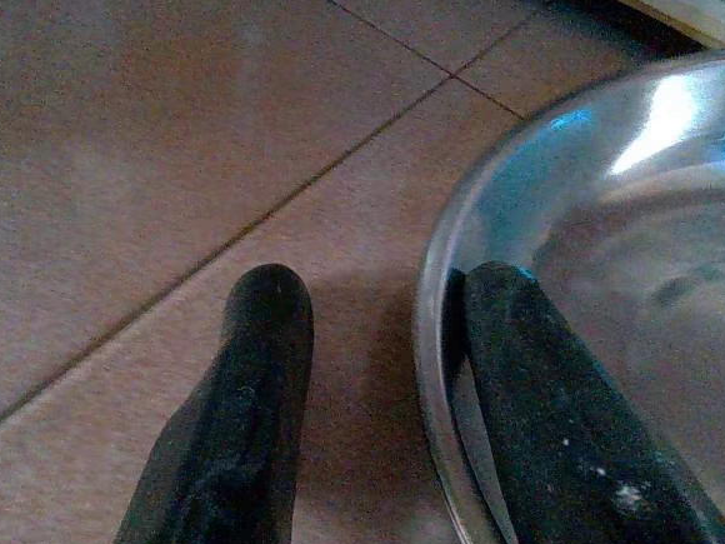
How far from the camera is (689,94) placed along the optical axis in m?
0.137

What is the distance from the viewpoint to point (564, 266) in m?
0.131

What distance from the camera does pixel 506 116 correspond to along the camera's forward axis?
0.610ft

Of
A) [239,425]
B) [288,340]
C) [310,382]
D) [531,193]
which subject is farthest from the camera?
[531,193]

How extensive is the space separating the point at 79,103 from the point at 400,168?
0.094m

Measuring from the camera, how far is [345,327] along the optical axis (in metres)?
0.118

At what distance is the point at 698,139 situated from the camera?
0.143 m

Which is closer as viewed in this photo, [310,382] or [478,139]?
[310,382]

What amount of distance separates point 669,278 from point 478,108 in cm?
9.1

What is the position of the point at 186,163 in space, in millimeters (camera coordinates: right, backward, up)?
(-48, -135, 30)

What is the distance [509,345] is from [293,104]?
116 mm

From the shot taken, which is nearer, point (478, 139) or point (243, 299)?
point (243, 299)

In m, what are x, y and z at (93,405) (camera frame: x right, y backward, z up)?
(-0.052, -0.094, -0.026)

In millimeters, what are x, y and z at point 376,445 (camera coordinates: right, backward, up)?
(3, -102, -36)

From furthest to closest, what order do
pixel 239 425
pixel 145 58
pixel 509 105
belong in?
pixel 509 105
pixel 145 58
pixel 239 425

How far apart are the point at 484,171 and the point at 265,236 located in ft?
0.185

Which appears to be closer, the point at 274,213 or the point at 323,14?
the point at 274,213

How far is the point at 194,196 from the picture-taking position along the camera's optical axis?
0.423 ft

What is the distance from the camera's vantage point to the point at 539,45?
22.4 cm

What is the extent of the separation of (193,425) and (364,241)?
8.1cm

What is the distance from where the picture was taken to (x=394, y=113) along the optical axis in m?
0.171

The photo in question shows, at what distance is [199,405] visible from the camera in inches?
2.54

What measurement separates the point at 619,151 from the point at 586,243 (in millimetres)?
27
